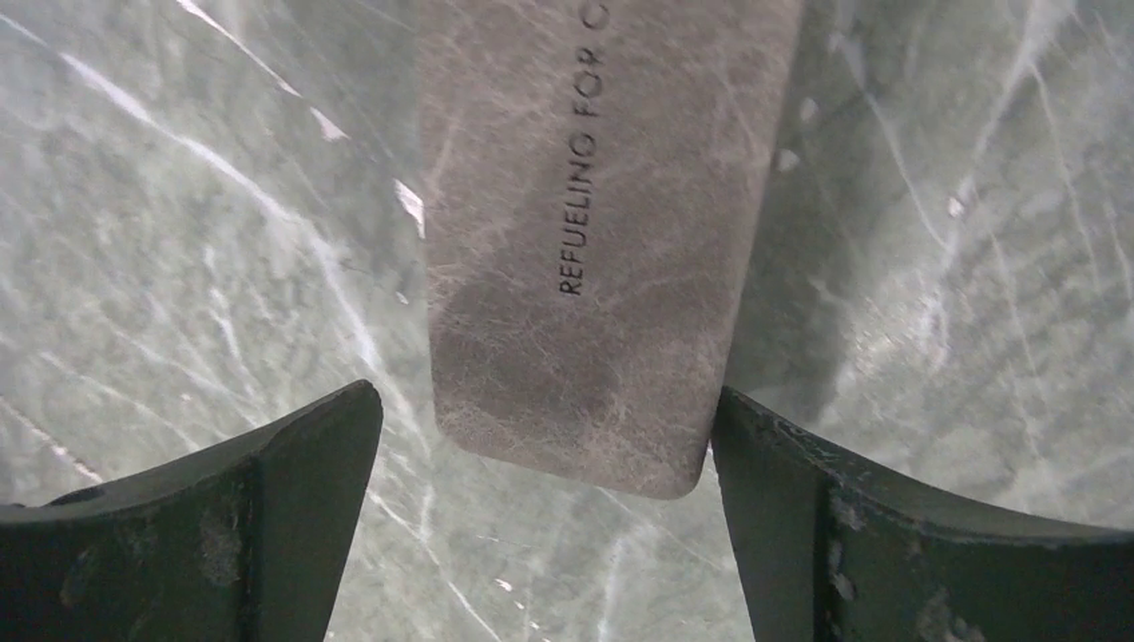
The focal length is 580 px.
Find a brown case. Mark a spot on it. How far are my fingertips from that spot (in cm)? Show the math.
Where the fingertips would meet: at (541, 392), depth: about 14.9 cm
Brown case: at (601, 100), depth: about 9.8 cm
Forward = object depth - fingertip depth = 9.8 - 14.9 = -5.1 cm
Right of the fingertips: about 1.2 cm
Down from the fingertips: about -5.6 cm
Distance = sqrt(forward^2 + right^2 + down^2) = sqrt((-5.1)^2 + 1.2^2 + (-5.6)^2) = 7.7 cm
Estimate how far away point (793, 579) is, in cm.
9.4
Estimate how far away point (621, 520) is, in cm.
18.3
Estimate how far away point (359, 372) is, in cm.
18.9
